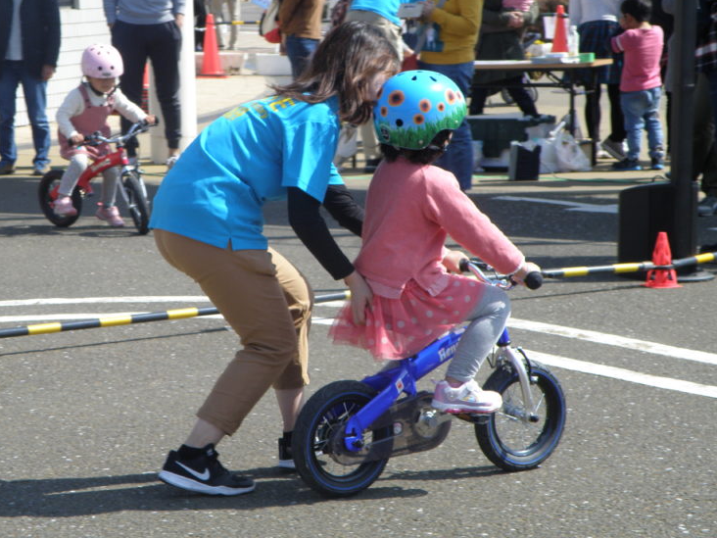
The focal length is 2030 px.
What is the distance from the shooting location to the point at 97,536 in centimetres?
650

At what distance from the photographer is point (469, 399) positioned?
699cm

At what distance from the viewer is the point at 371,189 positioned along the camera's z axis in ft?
22.9

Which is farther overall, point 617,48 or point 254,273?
point 617,48

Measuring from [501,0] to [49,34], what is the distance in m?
5.72

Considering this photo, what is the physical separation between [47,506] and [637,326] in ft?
15.8

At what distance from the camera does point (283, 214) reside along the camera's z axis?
16.7 m

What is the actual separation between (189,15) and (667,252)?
8528mm

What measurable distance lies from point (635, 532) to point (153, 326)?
494 centimetres

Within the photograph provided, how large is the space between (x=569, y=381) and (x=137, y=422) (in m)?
2.08

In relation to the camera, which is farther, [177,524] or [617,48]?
[617,48]

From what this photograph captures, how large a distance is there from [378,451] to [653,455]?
1253 millimetres

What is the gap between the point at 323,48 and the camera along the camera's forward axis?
679cm

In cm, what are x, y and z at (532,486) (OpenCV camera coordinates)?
(62, 77, 724)

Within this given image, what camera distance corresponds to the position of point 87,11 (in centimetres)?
2771

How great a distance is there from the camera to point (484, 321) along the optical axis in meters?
6.98

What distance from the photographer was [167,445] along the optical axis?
794 cm

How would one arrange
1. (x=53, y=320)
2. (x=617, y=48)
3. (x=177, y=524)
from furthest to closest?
(x=617, y=48)
(x=53, y=320)
(x=177, y=524)

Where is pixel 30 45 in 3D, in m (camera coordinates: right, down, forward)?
(-3.14, -2.14, 19.51)

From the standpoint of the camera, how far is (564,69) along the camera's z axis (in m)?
20.5

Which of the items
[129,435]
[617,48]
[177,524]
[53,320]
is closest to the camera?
[177,524]

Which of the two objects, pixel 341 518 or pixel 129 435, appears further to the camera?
pixel 129 435

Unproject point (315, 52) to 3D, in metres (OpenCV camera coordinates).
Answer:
(-0.14, -0.73, 6.89)
